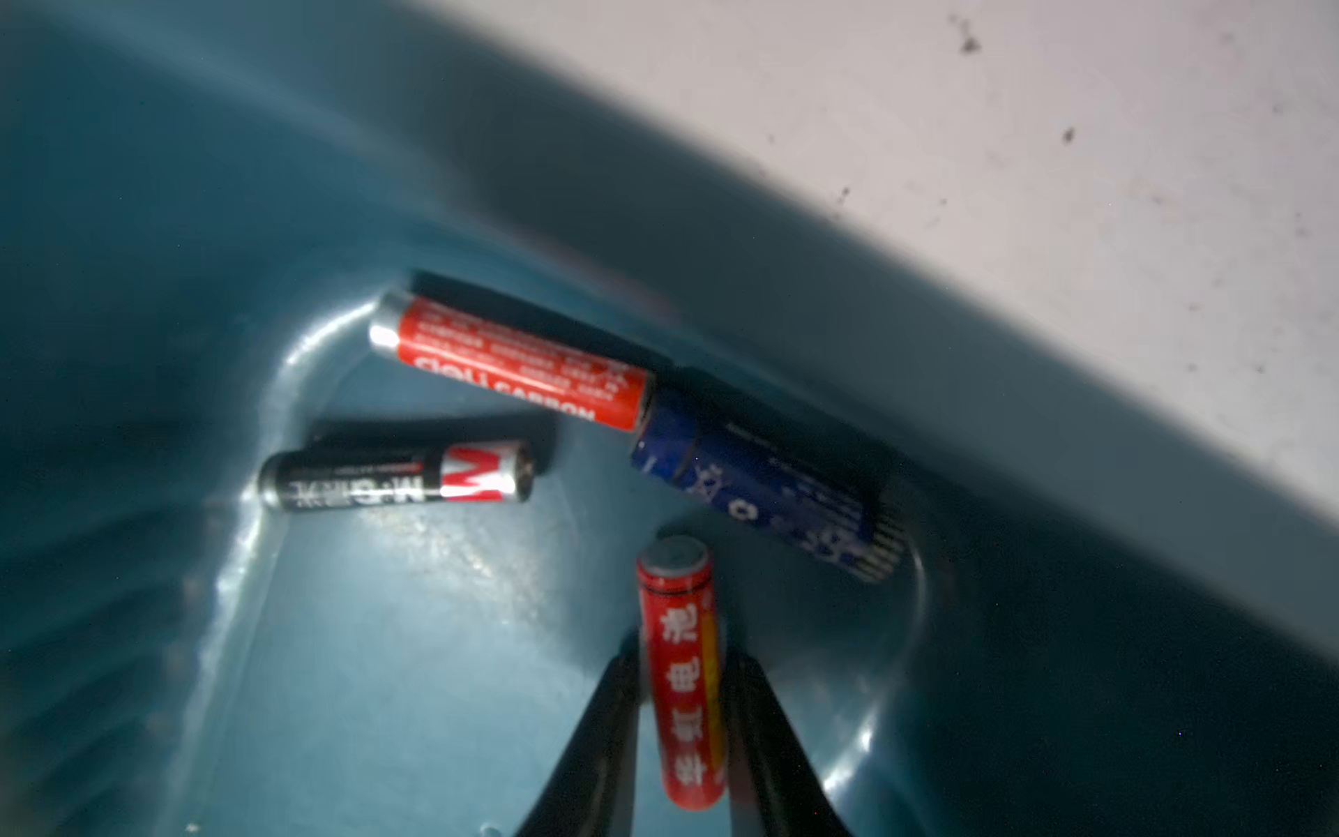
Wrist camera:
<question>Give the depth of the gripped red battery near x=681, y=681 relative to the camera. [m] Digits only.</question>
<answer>0.082</answer>
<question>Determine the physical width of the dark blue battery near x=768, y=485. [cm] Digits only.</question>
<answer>1.2</answer>
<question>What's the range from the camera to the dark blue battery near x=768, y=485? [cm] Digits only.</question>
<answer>7.6</answer>
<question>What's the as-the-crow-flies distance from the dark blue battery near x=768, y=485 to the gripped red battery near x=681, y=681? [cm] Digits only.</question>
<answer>3.6</answer>
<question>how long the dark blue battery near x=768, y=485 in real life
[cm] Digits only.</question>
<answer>5.1</answer>
